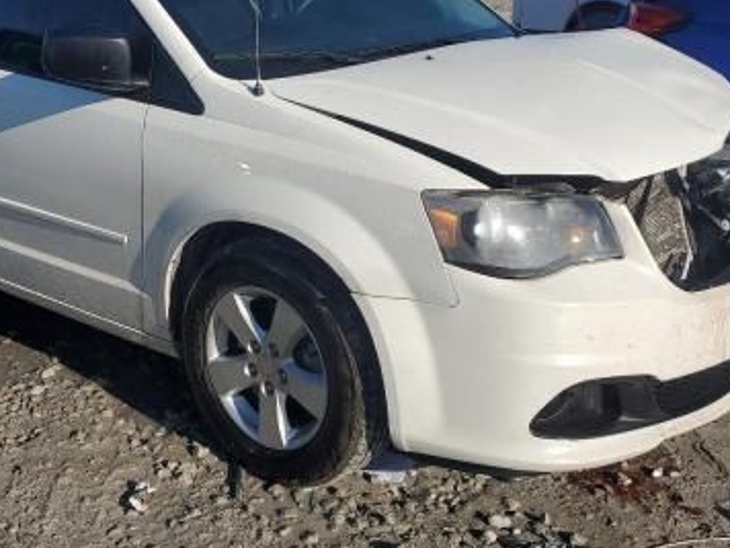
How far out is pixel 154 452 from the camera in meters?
3.60

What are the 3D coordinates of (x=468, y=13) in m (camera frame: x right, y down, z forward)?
(0.41, -1.02, 4.32)

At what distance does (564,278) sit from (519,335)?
192 mm

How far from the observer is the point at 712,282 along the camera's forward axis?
10.8ft

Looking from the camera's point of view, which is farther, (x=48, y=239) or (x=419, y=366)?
(x=48, y=239)

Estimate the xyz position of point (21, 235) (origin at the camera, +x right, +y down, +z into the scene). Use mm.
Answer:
(-1249, -138, 3919)

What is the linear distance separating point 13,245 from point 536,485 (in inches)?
79.3

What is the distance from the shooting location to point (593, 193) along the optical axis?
301 cm

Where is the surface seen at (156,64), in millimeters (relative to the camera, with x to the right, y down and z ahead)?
(-650, -654, 3379)

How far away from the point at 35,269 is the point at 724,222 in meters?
2.35

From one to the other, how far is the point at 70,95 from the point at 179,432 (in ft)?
3.92

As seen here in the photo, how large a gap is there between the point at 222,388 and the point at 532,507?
98cm

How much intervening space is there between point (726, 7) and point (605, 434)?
352cm

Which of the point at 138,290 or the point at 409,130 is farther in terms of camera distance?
the point at 138,290

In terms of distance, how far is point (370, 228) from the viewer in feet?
9.66

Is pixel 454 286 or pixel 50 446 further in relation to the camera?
pixel 50 446

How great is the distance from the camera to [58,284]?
386 cm

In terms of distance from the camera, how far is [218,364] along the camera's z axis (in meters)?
3.40

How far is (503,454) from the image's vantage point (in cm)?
298

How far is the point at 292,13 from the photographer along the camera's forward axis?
3736 millimetres

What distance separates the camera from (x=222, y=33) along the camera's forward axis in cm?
348
